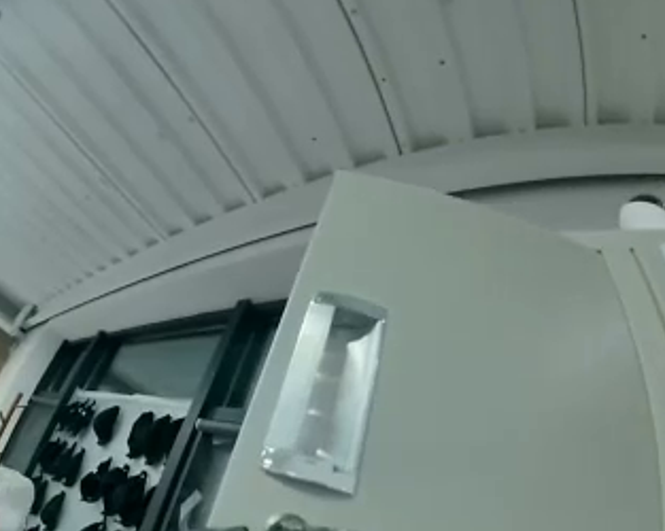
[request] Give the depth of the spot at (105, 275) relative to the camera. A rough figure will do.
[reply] 2.18 m, roughly.
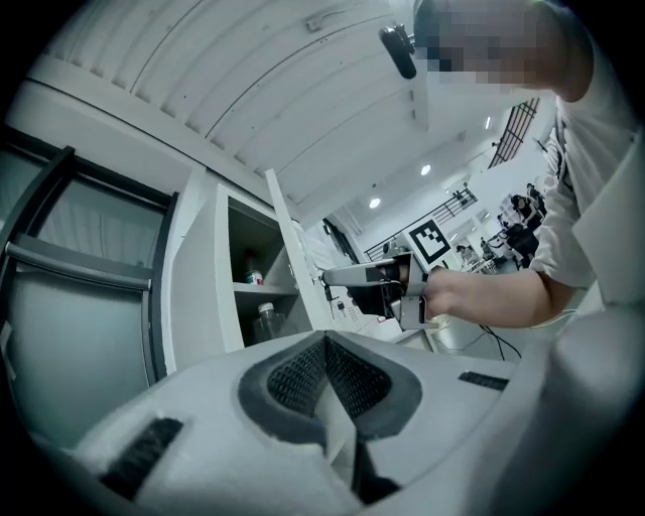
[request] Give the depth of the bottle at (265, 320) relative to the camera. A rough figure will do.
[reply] 0.34 m, roughly.
